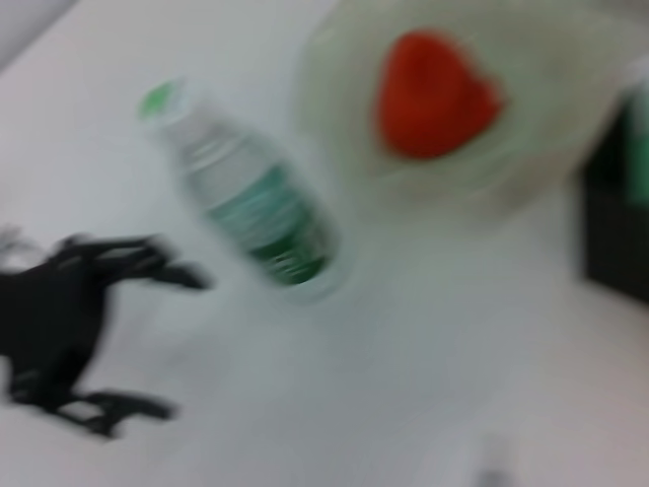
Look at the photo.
Compute the depth of point (172, 125) in camera coordinates.
1: 290 mm
2: 190 mm
1
What's the camera's distance to point (130, 91)?
1: 589 mm
2: 403 mm
1
Could you estimate how far point (282, 116) is from the camera?
1: 516 mm
2: 1231 mm
3: 797 mm
1
What depth would a depth sensor at the camera report for point (504, 423)?
1: 1049 mm
2: 343 mm
3: 600 mm
2
Estimate how far from the lens point (76, 367) is.
1: 175 mm
2: 1132 mm
3: 326 mm
4: 608 mm
3
what's the real distance point (400, 393) to point (504, 423)
1: 121 mm
2: 86 mm
3: 61 mm
3
